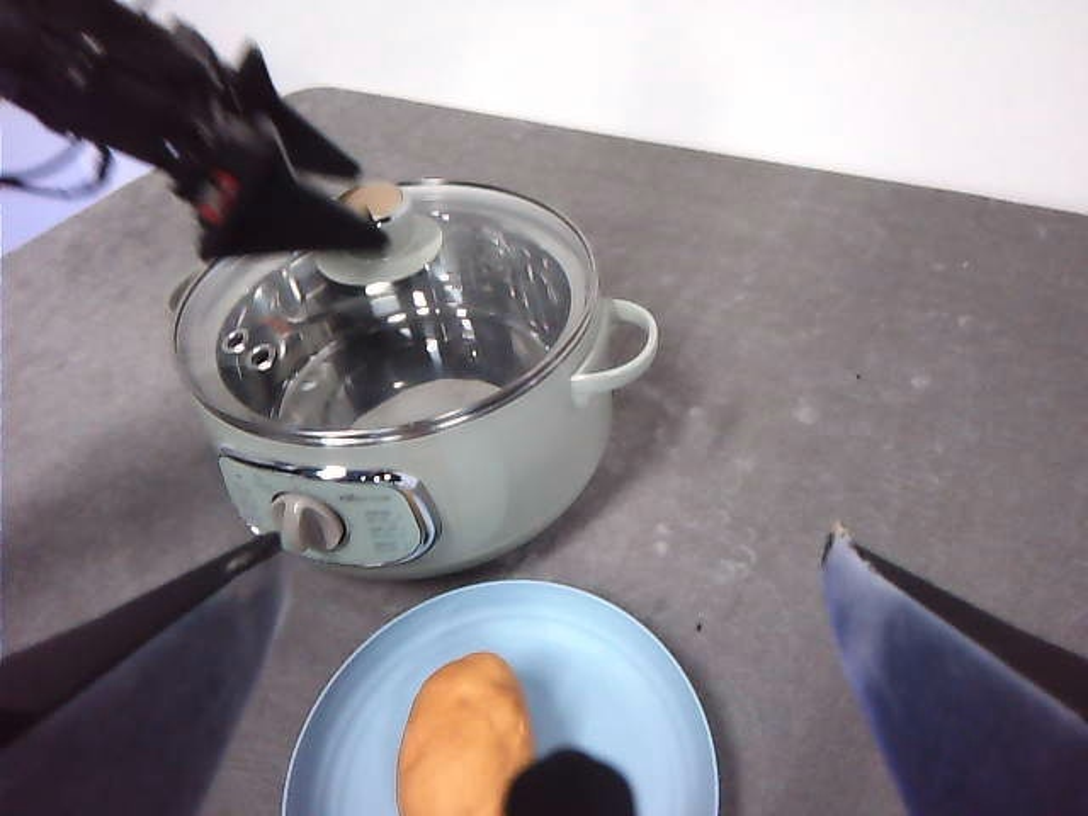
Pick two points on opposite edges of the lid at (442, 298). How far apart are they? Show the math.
Physical size ≈ 22.8 cm
Edge pixels: (199, 399), (583, 241)
Apparent size = sqrt((583 - 199)^2 + (399 - 241)^2) = 415 px
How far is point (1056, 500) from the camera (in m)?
0.466
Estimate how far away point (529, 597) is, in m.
0.427
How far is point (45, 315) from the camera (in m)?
0.685
